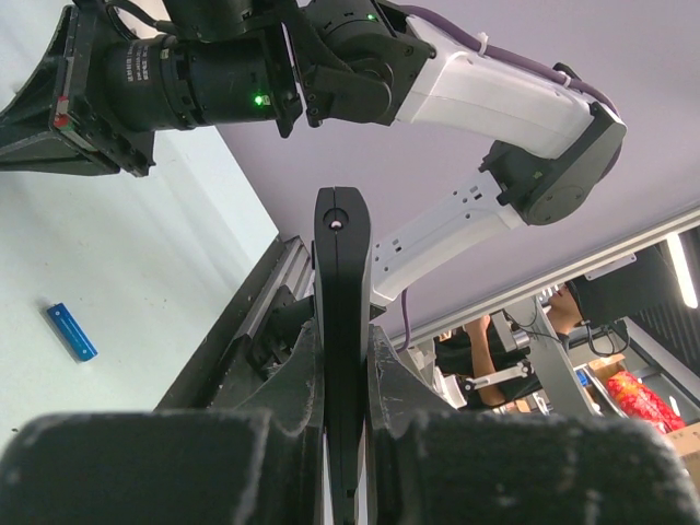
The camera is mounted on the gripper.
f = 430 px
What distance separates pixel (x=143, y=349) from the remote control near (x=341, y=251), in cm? 31.9cm
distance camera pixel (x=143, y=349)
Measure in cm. 35.0cm
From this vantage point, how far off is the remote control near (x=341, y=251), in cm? 9.0cm
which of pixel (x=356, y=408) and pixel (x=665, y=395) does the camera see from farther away pixel (x=665, y=395)
